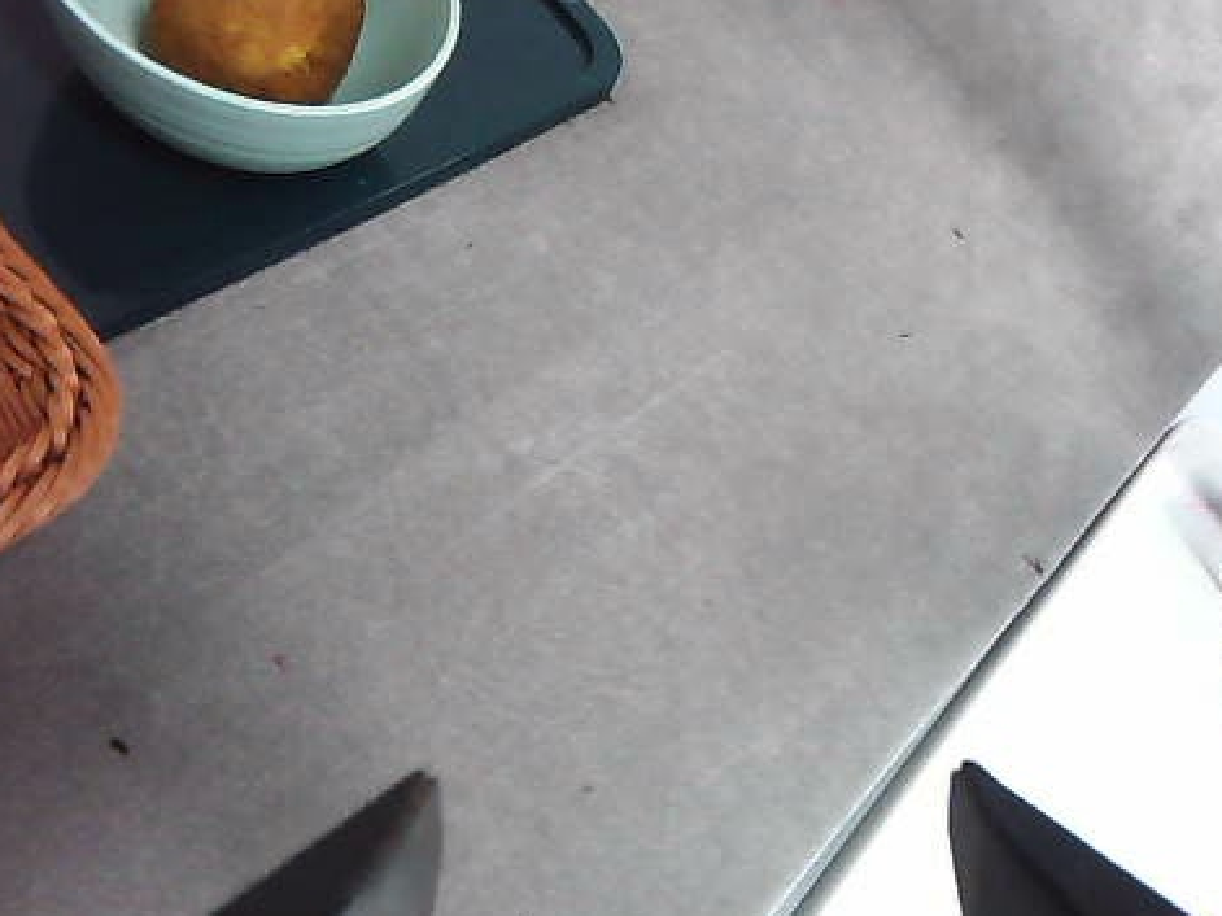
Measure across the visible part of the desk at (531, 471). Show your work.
True size: about 25.1 cm
Endpoints: (292, 260), (877, 777)
Size in pixels = sqrt((877 - 292)^2 + (777 - 260)^2) = 781 px
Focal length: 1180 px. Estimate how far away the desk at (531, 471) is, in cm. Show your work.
Distance = focal length * true size / size in pixels = 1180 * 25.1 / 781 = 37.9 cm
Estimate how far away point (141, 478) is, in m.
0.32
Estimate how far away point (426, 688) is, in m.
0.33
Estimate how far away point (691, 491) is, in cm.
40.1
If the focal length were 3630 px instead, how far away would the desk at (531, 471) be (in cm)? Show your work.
Distance = focal length * true size / size in pixels = 3630 * 25.1 / 781 = 116.7 cm
